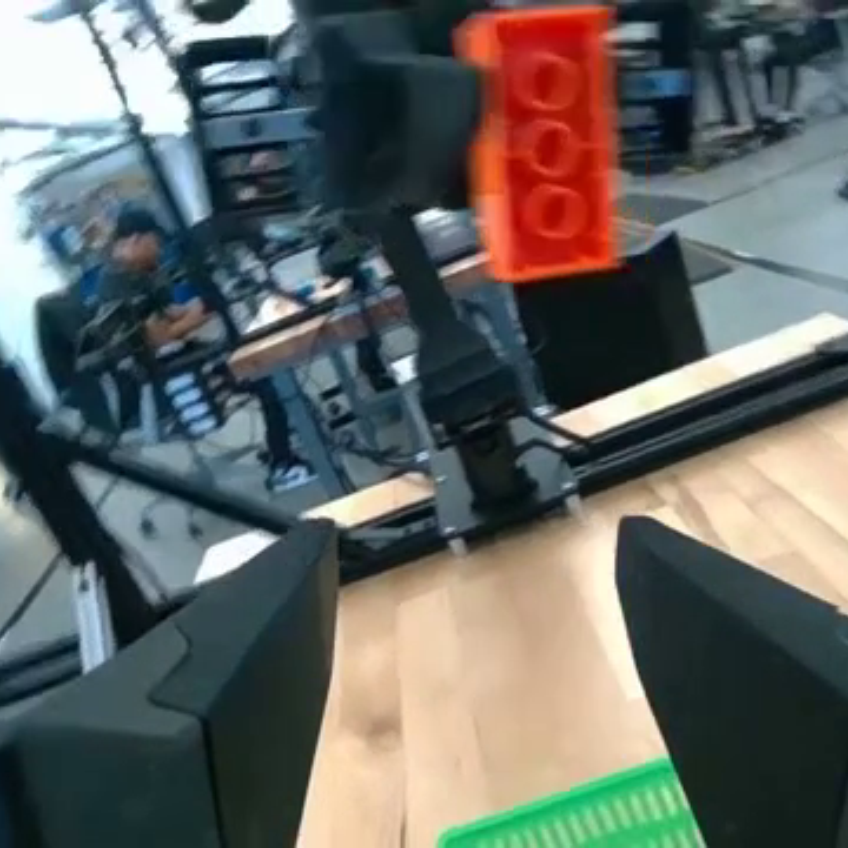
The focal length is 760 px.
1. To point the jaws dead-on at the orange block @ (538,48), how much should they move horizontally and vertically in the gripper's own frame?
right 2.0 cm and up 7.6 cm
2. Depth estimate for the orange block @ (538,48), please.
19.2 cm
